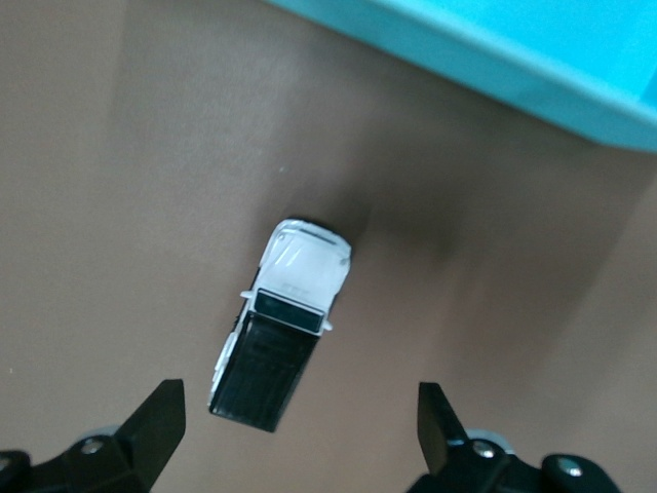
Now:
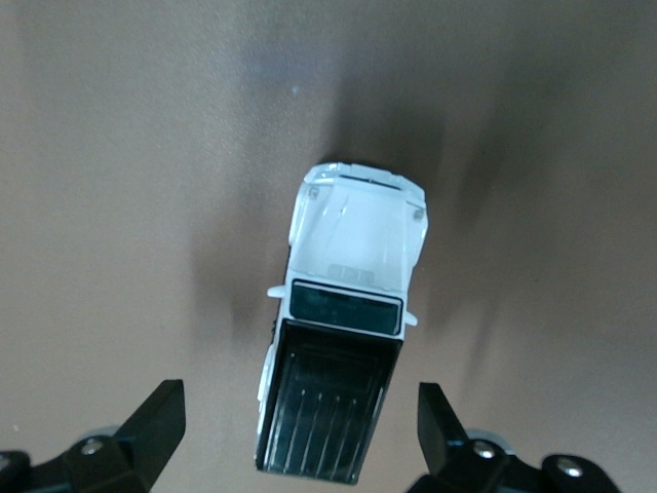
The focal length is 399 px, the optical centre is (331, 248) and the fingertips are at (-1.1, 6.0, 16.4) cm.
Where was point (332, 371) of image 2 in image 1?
[273, 349]
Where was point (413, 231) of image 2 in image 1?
[338, 271]
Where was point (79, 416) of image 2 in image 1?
[69, 367]
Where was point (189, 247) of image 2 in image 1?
[188, 254]
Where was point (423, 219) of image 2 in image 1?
[346, 264]
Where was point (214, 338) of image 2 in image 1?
[189, 322]
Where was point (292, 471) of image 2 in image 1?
[233, 417]
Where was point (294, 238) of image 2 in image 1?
[263, 262]
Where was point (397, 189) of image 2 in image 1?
[333, 244]
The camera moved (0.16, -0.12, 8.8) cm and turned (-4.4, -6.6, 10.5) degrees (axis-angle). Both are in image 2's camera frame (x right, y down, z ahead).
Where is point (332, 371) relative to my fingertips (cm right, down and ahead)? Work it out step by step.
In image 1: (273, 349)
Lens distortion: small
Without the rotation = (273, 349) rotated by (4.4, 6.6, -10.5) degrees = (336, 321)
Disparity in y = 321 − 371 = -50 px
Pixels from centre = 321 − 248 = 73 px
Depth = (focal length × move down − pixels from centre × move ahead) ÷ disparity = (399 × (-0.12) − 73 × 8.8) ÷ (-50) = (-47.88 − 642.4) ÷ (-50) = -690.28 ÷ (-50) = 13.8 cm
Right of the camera = (x − centre x) × depth ÷ focal length = (332 − 331) × 13.8 ÷ 399 = 0.0 cm
Down from the camera = (y − centre y) × depth ÷ focal length = (371 − 248) × 13.8 ÷ 399 = 4.3 cm
Offset = (right, down, depth) − fingertips = (0.0, 4.3, 13.8) − (-1.1, 6.0, 16.4) = (1.1, -1.7, -2.6) cm
Between the fingers? no
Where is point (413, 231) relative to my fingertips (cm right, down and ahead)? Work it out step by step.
In image 1: (338, 271)
Lens distortion: small
Without the rotation = (338, 271) rotated by (4.4, 6.6, -10.5) degrees = (385, 235)
Disparity in x = 385 − 413 = -28 px
Pixels from centre = 385 − 331 = 54 px
Depth = (focal length × move right − pixels from centre × move ahead) ÷ disparity = (399 × 0.16 − 54 × 8.8) ÷ (-28) = (63.84 − 475.2) ÷ (-28) = -411.36 ÷ (-28) = 14.7 cm
Right of the camera = (x − centre x) × depth ÷ focal length = (413 − 331) × 14.7 ÷ 399 = 3.0 cm
Down from the camera = (y − centre y) × depth ÷ focal length = (231 − 248) × 14.7 ÷ 399 = -0.6 cm
Offset = (right, down, depth) − fingertips = (3.0, -0.6, 14.7) − (-1.1, 6.0, 16.4) = (4.1, -6.6, -1.7) cm
Between the fingers? no
